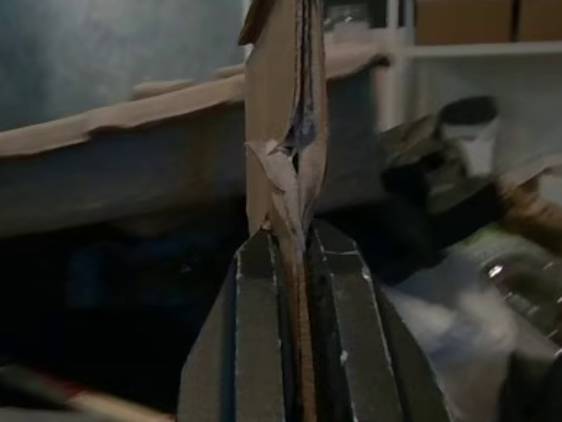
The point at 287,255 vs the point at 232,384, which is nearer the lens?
The point at 232,384.
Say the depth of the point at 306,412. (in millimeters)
75 millimeters.
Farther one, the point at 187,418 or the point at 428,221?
The point at 428,221.
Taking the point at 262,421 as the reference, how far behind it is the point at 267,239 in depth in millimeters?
24 millimeters.
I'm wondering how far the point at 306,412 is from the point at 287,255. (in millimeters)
25 millimeters.
